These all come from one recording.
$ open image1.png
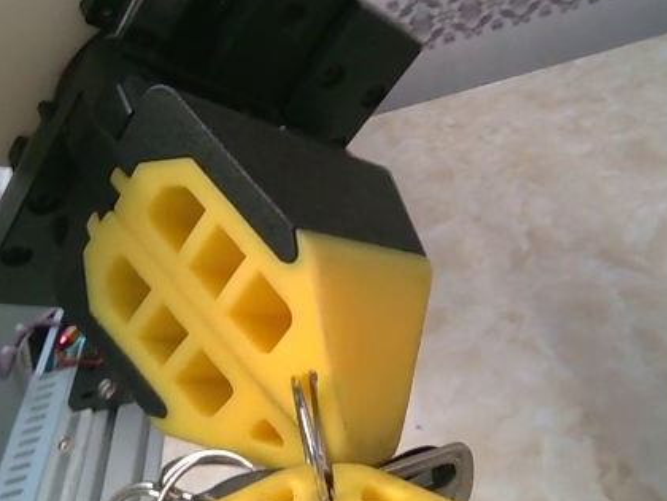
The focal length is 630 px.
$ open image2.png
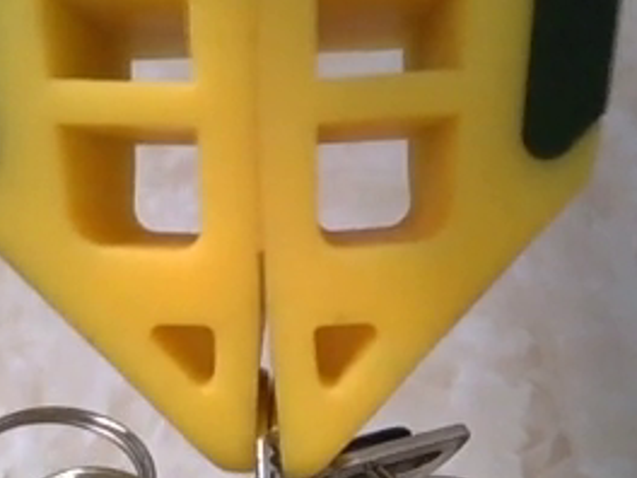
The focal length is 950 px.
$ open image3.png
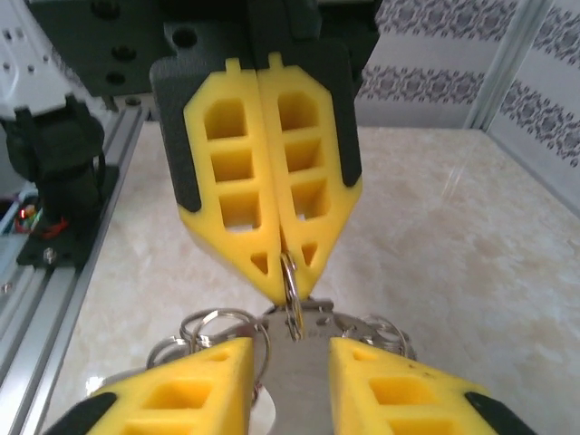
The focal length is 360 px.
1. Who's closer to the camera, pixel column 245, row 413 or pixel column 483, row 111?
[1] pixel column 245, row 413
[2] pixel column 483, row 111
1
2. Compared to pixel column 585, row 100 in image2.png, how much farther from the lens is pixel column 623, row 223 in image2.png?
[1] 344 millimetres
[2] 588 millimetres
1
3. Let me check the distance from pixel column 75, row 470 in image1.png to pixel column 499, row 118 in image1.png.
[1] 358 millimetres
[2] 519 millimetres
2
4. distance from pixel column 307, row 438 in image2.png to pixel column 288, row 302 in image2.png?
13 millimetres
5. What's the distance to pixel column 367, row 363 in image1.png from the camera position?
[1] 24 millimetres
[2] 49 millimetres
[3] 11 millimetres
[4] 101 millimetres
4
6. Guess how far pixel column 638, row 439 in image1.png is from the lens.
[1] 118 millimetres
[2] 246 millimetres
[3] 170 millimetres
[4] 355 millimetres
4
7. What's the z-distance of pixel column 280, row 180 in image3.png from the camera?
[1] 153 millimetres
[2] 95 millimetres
2
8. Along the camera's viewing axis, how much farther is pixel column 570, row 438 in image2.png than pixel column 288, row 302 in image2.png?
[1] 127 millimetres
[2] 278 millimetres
2
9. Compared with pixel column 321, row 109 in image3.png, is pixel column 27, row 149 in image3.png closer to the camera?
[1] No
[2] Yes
1
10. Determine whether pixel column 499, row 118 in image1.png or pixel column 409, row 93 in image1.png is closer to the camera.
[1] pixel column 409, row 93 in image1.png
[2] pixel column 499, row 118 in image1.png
2
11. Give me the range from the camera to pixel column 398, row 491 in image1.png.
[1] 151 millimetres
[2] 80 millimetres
2
